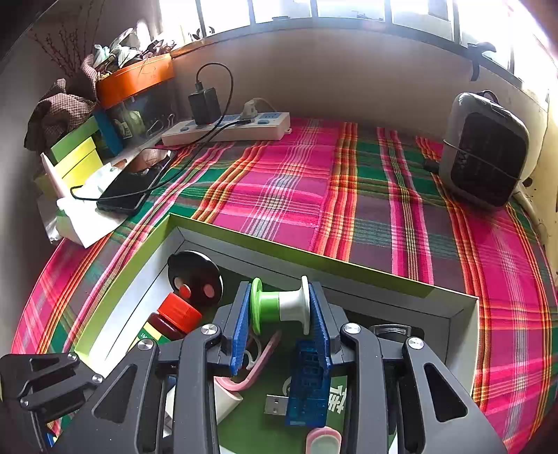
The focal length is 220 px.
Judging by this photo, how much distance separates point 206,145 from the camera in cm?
33.6

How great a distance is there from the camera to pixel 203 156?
306 millimetres

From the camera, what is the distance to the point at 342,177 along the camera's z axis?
23.4cm

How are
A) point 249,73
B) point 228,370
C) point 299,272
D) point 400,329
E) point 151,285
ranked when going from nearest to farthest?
point 228,370 < point 400,329 < point 299,272 < point 151,285 < point 249,73

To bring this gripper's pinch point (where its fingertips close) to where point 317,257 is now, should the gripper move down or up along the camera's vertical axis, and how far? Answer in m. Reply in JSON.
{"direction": "up", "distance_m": 0.023}

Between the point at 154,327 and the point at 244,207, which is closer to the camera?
the point at 154,327

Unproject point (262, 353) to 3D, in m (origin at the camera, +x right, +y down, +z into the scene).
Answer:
(-0.009, 0.067, 0.107)

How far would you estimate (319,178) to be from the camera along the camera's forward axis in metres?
0.234

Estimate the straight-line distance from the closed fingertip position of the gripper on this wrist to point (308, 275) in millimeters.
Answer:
23

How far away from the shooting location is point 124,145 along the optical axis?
436 mm

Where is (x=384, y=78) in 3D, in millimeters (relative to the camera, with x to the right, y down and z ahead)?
(196, -287, 280)

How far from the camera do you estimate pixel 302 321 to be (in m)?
0.105

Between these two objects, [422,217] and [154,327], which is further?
[422,217]

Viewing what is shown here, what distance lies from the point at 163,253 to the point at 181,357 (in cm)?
12.9

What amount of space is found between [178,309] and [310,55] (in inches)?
17.83

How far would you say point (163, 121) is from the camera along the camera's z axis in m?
0.469

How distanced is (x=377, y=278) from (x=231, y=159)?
25.0 cm

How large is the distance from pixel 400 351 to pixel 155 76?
2.056 feet

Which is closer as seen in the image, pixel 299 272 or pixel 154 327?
pixel 154 327

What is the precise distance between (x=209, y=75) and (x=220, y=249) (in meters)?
0.482

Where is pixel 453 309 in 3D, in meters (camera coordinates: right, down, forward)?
(0.117, 0.050, 0.101)

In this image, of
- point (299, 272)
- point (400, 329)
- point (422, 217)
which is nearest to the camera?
point (400, 329)

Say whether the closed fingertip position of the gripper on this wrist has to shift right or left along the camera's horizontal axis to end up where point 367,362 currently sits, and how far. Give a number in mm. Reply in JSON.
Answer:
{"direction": "right", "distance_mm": 29}

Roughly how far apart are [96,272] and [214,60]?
0.499m

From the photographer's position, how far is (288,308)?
4.16 inches

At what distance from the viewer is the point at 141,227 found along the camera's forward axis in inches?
8.37

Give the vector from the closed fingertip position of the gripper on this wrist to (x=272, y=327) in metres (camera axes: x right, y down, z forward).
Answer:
(-0.004, 0.019, -0.007)
